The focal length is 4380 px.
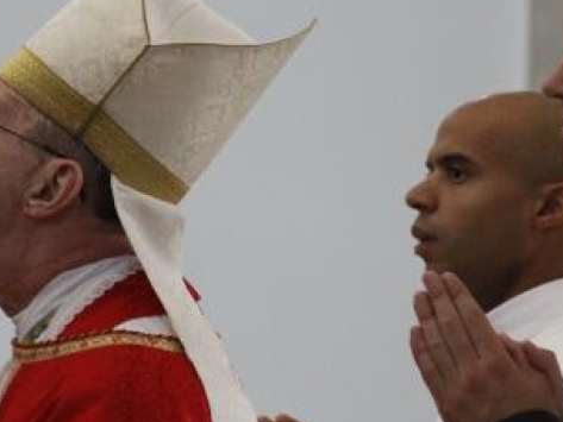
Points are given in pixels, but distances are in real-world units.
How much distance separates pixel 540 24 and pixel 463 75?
0.66 meters

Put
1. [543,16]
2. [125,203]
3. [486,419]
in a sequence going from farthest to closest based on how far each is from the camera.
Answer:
[543,16] > [125,203] > [486,419]

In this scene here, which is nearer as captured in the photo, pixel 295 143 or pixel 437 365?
pixel 437 365

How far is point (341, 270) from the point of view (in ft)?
45.9

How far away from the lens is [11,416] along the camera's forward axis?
22.1ft

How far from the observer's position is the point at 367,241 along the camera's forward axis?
14005mm

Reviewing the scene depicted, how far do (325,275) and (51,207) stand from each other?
270 inches

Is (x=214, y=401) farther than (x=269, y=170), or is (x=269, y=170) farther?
(x=269, y=170)

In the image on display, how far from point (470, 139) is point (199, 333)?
7.14 ft

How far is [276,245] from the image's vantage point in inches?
554

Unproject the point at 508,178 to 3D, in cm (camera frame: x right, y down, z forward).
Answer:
(46, -7, 890)

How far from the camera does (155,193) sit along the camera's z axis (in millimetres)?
7279

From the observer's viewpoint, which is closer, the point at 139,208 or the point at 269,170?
the point at 139,208

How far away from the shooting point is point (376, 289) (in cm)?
1394

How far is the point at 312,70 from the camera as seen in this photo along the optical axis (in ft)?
46.7

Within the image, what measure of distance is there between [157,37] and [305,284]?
666 centimetres

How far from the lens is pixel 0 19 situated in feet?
47.2

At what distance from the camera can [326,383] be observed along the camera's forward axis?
1390 cm

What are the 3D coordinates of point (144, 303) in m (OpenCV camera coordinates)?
(-0.22, 0.15, 6.99)

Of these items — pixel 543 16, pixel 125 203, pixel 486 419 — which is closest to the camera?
pixel 486 419

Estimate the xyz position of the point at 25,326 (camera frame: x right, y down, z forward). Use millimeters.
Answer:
(-418, 188, 7146)

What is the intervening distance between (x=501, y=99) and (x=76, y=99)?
2.05 metres

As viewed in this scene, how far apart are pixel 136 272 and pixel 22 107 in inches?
16.8
